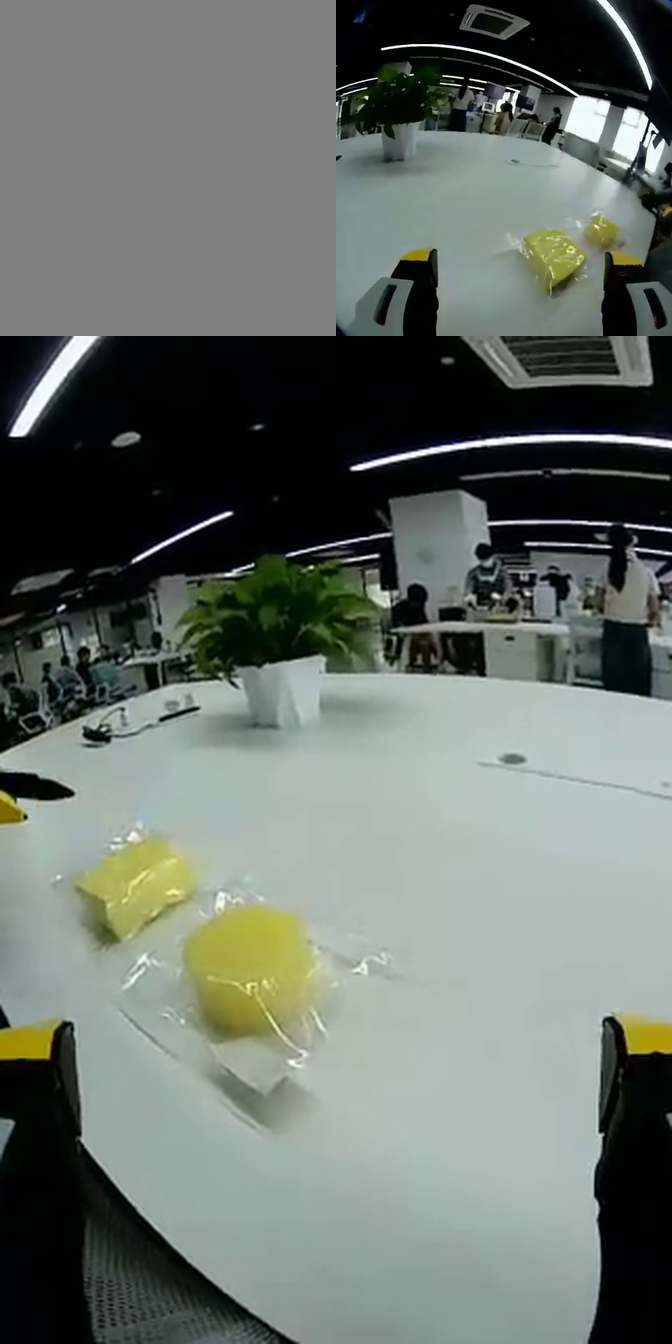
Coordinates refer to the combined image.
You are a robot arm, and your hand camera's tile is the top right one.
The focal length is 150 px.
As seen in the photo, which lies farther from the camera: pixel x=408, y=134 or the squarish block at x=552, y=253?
pixel x=408, y=134
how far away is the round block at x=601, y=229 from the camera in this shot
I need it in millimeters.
235
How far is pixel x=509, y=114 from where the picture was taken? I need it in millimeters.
2689
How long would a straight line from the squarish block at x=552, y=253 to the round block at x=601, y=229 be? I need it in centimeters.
14.6
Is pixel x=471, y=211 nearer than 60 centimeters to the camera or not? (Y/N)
Y
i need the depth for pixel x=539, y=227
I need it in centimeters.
28.0
